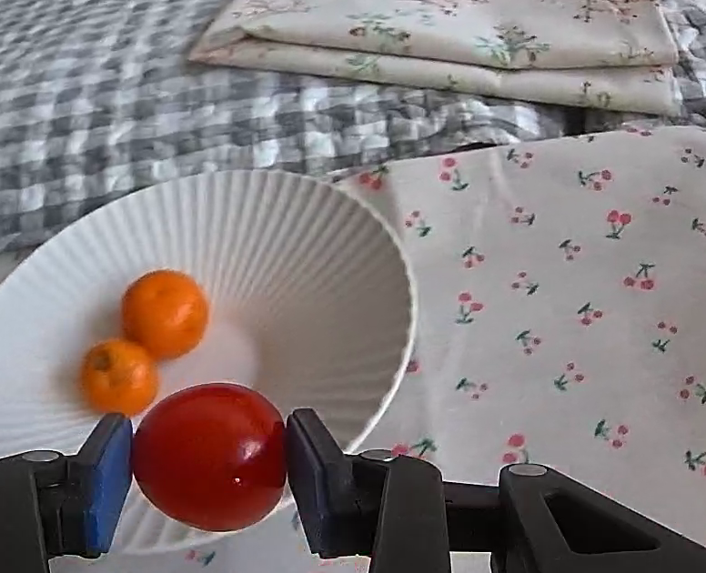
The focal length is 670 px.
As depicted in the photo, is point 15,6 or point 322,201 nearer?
point 322,201

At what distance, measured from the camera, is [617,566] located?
68 millimetres

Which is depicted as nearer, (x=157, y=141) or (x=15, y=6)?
(x=157, y=141)

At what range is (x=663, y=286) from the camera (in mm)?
290

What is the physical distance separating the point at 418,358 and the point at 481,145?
0.132 metres

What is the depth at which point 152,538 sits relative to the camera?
8.27 inches

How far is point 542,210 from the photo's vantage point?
34.0 cm

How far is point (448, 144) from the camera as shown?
1.188ft

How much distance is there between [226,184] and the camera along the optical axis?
356 millimetres

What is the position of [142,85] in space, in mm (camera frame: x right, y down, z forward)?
(-139, -136, 428)

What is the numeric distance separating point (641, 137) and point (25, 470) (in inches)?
13.81

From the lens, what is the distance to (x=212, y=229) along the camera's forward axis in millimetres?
350

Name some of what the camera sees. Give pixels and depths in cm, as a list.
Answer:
- red fruit (210, 456): 12.4 cm

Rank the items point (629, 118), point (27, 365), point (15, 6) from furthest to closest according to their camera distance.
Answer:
point (15, 6)
point (629, 118)
point (27, 365)

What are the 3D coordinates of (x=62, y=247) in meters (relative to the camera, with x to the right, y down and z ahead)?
(-0.156, -0.021, 0.344)

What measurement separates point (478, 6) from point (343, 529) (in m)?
0.413

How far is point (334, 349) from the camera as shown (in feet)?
0.930

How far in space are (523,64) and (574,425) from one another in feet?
0.720
